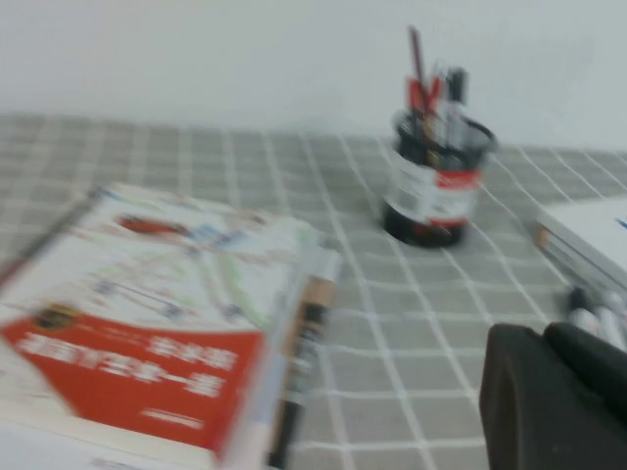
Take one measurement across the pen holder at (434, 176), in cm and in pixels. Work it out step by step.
True size ~ 8.0 cm
Edges: (391, 175), (477, 188)
Apparent size = sqrt((477 - 391)**2 + (188 - 175)**2) = 87 px
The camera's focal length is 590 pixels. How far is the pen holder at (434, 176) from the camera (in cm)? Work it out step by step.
Distance = focal length * true size / apparent size = 590 * 8.0 / 87 = 54.3 cm
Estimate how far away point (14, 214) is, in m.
0.54
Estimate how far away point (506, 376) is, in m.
0.10
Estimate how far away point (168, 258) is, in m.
0.45
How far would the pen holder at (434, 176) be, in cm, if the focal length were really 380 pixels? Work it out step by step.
Distance = focal length * true size / apparent size = 380 * 8.0 / 87 = 34.9 cm
